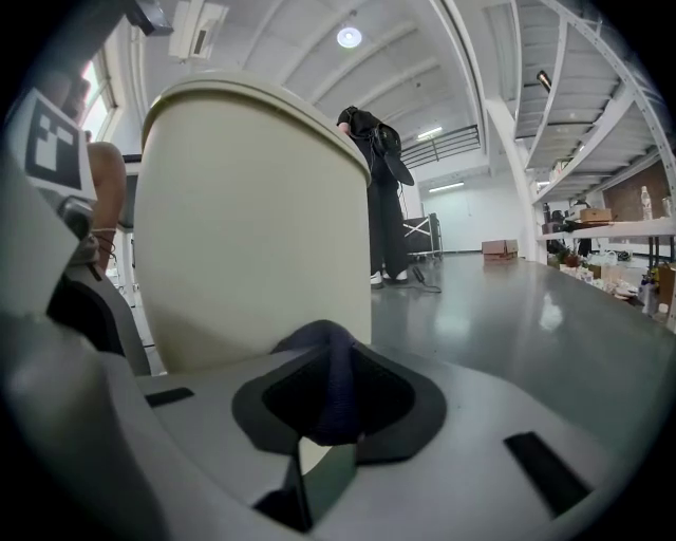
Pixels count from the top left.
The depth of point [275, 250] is 10.9 cm.
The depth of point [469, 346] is 32.3 cm.
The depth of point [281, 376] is 6.3 cm.
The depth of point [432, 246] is 229.0 cm.
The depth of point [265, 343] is 10.4 cm.
